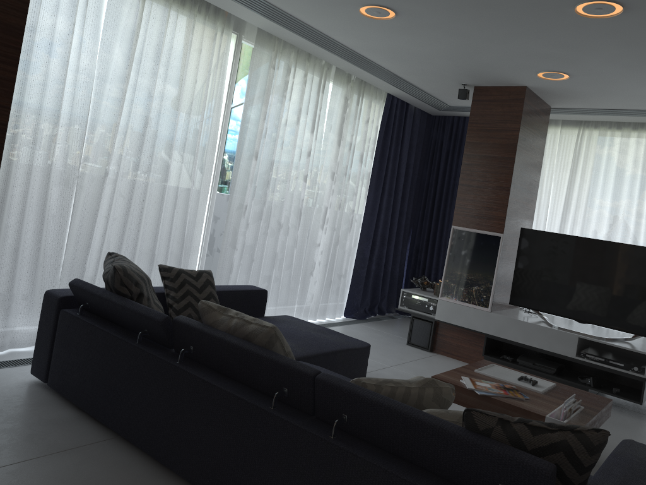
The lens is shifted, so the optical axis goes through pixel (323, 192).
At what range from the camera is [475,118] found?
527 centimetres

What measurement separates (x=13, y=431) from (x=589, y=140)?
579 centimetres

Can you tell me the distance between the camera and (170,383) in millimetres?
2340

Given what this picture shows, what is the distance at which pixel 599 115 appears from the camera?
18.6ft

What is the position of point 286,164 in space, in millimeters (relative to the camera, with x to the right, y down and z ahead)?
(-333, -259, 5116)

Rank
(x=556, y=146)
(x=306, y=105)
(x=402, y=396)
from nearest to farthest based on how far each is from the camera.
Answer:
1. (x=402, y=396)
2. (x=306, y=105)
3. (x=556, y=146)

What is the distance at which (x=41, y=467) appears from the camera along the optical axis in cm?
220

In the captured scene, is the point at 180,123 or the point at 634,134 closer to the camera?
the point at 180,123

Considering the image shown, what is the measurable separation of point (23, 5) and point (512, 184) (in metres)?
4.27

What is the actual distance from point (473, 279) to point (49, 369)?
353 cm

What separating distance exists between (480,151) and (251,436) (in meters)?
3.83

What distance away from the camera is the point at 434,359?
16.4 ft

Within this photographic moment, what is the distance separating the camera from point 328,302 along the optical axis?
5.88 meters

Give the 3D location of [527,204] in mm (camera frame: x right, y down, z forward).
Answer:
(1989, 118, 5415)

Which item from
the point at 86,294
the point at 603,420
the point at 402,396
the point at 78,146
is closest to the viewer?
the point at 402,396

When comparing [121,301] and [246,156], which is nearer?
[121,301]

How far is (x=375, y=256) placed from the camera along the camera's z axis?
21.2ft

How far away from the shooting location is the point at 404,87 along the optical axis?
5.83 metres

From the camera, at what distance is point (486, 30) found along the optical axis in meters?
3.79

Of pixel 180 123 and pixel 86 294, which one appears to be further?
pixel 180 123

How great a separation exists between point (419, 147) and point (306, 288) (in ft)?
8.23

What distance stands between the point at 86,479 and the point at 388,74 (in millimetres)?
4262

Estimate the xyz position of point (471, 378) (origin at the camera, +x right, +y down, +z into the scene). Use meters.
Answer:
(0.86, 1.07, 3.21)
